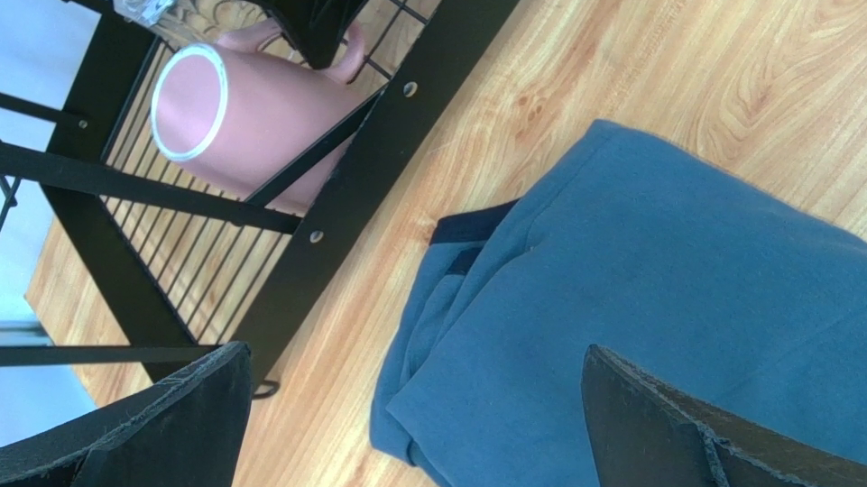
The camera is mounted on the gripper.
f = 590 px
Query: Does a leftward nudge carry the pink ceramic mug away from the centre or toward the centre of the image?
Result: Away from the centre
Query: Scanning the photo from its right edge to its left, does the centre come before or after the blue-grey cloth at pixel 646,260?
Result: After
